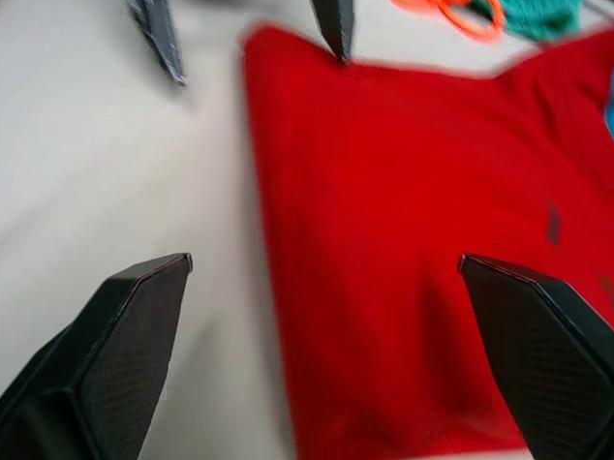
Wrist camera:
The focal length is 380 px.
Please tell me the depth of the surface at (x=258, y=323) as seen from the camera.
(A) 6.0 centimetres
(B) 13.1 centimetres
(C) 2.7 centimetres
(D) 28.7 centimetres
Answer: B
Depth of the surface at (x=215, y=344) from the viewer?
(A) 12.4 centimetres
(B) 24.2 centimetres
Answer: A
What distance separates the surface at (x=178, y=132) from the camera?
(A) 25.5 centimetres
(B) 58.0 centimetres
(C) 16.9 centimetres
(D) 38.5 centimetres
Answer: C
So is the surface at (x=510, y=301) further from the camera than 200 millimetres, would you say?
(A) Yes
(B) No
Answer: B
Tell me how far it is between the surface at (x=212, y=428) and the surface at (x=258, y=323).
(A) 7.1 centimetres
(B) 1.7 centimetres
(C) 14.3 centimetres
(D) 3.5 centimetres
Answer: D
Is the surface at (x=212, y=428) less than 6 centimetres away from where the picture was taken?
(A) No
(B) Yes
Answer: A
